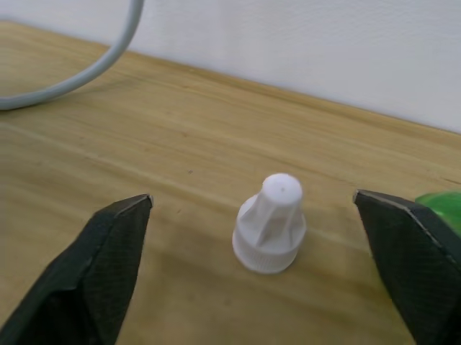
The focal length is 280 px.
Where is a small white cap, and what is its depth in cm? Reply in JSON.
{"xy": [271, 223], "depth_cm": 8.9}
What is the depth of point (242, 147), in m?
0.15
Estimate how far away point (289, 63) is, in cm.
19.3
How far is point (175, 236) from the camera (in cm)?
10.9
